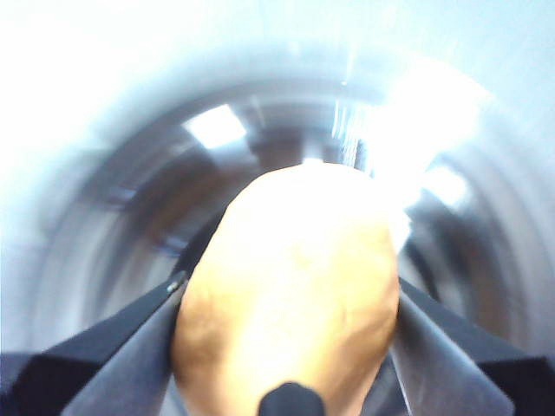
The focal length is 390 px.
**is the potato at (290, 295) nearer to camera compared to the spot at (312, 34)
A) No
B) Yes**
B)

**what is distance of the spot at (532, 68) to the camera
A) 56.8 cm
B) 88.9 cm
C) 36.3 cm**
C)

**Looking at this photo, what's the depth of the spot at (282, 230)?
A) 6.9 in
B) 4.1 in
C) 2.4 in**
B)

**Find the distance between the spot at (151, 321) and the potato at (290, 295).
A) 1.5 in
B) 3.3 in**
A)

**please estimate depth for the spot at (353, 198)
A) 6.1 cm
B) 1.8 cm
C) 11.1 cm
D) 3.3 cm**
C)

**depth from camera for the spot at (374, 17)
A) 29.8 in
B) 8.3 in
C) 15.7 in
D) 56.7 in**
C)

